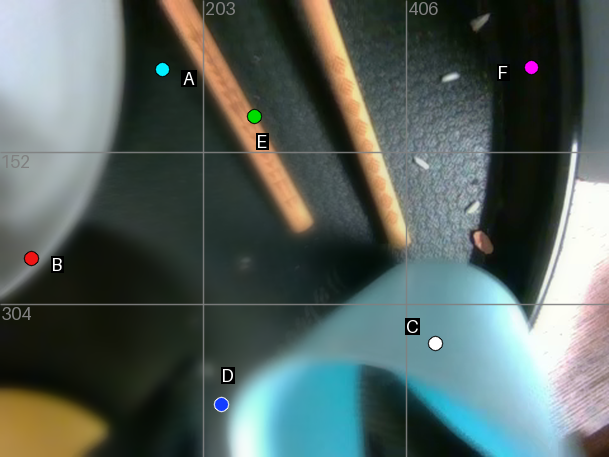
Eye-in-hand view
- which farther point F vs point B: Point F.
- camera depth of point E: 139 mm.
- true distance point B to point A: 76 mm.
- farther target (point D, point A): Point D.
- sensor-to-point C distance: 116 mm.
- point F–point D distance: 176 mm.
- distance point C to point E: 91 mm.
